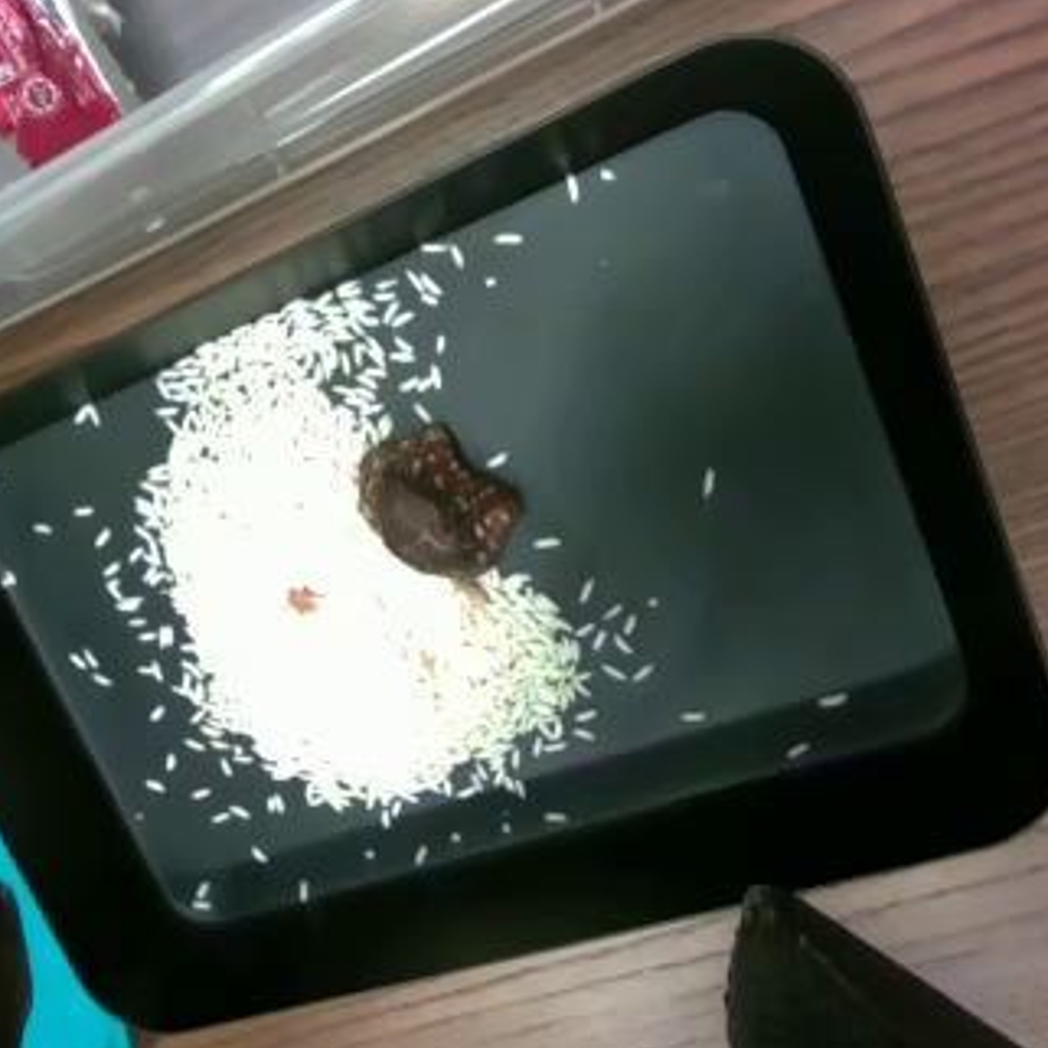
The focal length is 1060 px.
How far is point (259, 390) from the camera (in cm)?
28.9
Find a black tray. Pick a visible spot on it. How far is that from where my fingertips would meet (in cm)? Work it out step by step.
Where the fingertips would meet: at (370, 943), depth ≈ 9.5 cm
Black tray: at (726, 350), depth ≈ 25.9 cm
Ahead = object depth - fingertip depth = 25.9 - 9.5 = 16.4 cm
Right of the fingertips ≈ 8.7 cm
Down from the fingertips ≈ -8.5 cm
Distance = √(ahead² + right² + down²) = √(16.4² + 8.7² + (-8.5)²) = 20.4 cm
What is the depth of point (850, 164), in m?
0.222
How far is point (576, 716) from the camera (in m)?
0.295
